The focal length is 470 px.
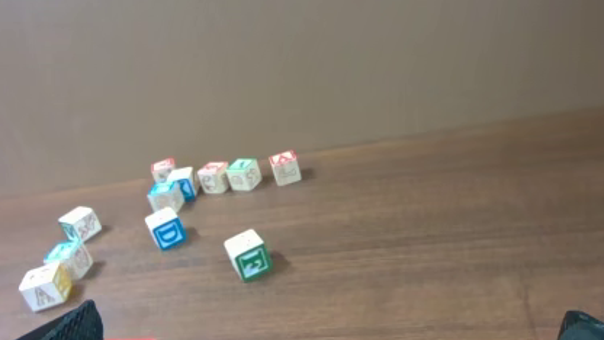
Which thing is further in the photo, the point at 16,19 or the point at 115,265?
the point at 16,19

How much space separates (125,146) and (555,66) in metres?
0.59

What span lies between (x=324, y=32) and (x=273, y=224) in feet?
0.80

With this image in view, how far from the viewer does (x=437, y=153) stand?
0.56 meters

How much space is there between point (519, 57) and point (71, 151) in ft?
2.07

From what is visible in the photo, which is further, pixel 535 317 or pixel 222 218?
pixel 222 218

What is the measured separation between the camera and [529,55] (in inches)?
21.63

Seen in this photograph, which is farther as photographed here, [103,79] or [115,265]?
[103,79]

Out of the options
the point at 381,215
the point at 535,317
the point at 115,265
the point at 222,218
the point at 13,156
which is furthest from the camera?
the point at 13,156

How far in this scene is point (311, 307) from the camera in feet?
1.24

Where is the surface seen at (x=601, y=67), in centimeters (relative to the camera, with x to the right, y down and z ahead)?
(36.2, -12.4, 54.2)

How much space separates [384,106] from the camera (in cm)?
60.7

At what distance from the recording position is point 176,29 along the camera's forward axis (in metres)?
0.60

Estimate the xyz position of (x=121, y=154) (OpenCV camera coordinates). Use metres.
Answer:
(-0.262, -0.023, 0.701)

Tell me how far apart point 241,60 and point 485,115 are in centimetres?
32.1

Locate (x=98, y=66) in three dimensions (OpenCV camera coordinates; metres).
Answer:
(-0.270, -0.139, 0.639)

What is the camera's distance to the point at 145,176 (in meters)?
0.71

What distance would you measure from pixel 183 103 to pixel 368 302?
1.315ft

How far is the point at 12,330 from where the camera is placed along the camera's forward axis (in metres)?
0.45

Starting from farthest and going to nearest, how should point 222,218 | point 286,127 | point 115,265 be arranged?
point 286,127 → point 222,218 → point 115,265

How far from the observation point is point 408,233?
0.43 m

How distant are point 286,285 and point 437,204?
0.557 feet

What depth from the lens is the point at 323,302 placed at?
0.38m
